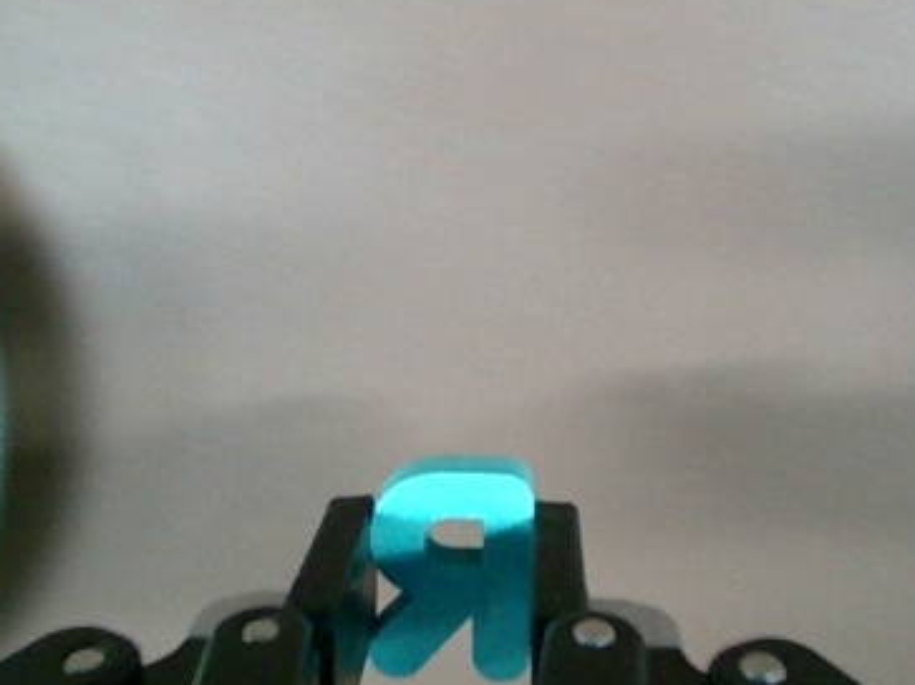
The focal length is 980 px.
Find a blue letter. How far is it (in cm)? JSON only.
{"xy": [449, 585], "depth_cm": 14.6}
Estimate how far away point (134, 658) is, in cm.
11.6
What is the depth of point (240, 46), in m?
0.25
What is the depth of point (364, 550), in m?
0.15
